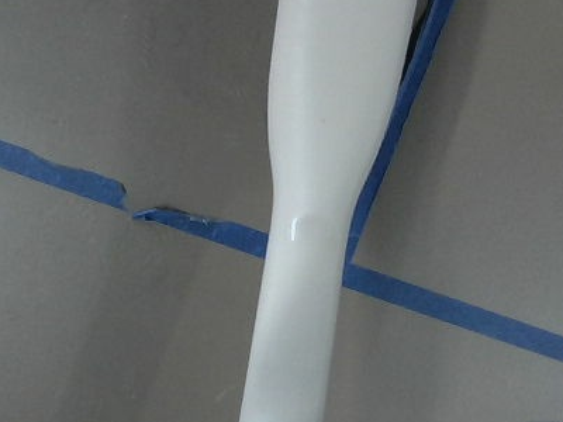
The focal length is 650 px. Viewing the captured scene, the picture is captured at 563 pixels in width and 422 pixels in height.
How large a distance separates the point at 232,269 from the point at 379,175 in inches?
2.59

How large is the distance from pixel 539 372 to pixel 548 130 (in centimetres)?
9.6

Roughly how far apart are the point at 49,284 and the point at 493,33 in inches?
7.42

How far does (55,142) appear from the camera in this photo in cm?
23.8

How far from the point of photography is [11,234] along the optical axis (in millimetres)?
245

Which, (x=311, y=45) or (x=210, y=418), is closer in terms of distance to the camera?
(x=311, y=45)

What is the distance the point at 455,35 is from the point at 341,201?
0.294ft

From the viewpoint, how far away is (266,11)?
9.07 inches

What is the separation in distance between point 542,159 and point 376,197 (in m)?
0.063

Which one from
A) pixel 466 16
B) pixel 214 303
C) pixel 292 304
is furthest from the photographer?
pixel 214 303

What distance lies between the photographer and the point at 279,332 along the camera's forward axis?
0.579 ft

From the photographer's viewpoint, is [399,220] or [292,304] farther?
[399,220]

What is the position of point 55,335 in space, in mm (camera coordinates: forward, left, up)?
(254, 88, -49)

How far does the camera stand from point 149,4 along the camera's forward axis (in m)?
0.229

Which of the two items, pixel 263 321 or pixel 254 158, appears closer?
pixel 263 321

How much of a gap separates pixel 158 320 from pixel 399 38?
0.461 feet

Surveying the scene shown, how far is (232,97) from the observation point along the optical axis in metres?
0.236

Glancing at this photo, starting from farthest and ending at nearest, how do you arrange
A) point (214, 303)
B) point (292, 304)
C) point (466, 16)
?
point (214, 303), point (466, 16), point (292, 304)

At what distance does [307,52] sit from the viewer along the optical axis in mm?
181

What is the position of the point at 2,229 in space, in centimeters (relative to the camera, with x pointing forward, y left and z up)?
(24.4, 10.5, -0.7)

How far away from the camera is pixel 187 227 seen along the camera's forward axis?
0.807 ft

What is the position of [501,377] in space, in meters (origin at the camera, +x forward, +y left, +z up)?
(0.262, -0.088, -0.066)

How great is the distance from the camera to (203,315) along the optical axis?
253mm
